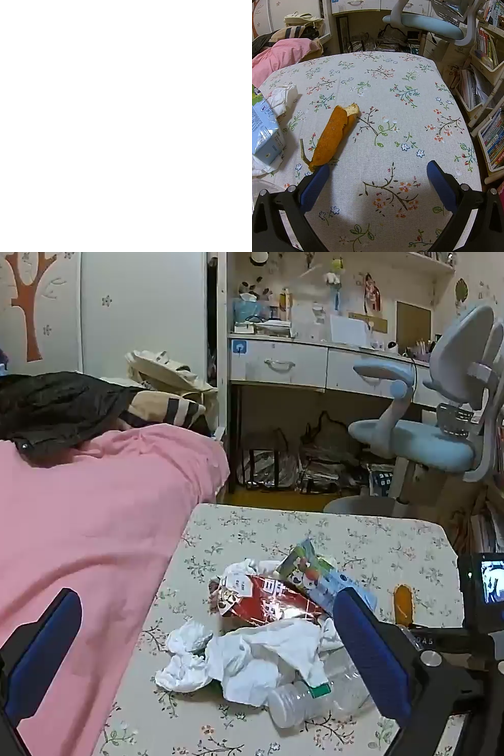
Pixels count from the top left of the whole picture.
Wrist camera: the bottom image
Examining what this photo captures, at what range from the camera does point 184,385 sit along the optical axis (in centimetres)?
106.3

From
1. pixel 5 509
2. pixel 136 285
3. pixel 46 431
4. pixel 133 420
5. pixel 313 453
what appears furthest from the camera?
pixel 313 453

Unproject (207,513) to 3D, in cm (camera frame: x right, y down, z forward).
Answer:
(-8.2, 1.6, 57.8)

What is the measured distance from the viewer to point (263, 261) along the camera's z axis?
123.6cm

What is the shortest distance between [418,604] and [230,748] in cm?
32.3

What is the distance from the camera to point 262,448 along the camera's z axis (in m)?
1.689

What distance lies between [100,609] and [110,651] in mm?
48

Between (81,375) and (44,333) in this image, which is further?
(44,333)

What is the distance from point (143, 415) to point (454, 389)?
0.852 m

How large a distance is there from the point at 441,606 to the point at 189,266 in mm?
1387

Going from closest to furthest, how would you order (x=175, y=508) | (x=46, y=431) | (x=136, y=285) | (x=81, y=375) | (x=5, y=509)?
(x=5, y=509) < (x=175, y=508) < (x=46, y=431) < (x=81, y=375) < (x=136, y=285)

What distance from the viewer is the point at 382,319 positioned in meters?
1.543

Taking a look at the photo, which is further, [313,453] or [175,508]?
[313,453]

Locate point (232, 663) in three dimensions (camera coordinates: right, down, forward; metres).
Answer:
(-0.015, 0.148, 0.264)

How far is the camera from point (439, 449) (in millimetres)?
740

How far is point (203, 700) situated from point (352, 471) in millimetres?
1618

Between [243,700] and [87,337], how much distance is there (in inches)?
57.89

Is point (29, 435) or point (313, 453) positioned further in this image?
point (313, 453)

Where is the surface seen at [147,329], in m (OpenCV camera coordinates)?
(-0.416, -0.741, 1.129)

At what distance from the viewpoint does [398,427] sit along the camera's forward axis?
0.813 metres

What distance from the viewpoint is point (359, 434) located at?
90.2cm

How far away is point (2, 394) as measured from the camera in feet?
2.762

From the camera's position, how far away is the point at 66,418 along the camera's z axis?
0.715 metres
